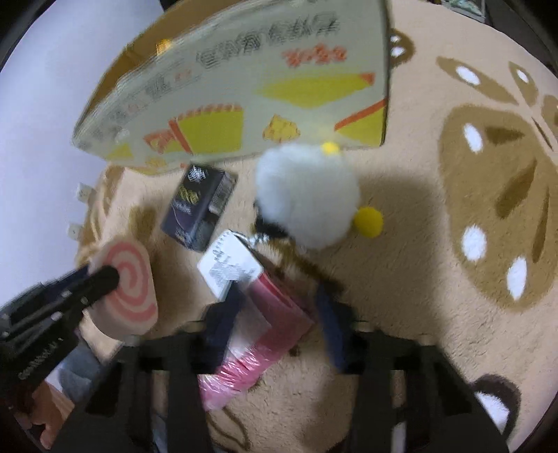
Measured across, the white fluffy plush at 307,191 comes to 5.2 cm.
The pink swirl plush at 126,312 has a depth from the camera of 12.6 cm.
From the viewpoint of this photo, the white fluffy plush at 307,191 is 9.5 cm away.
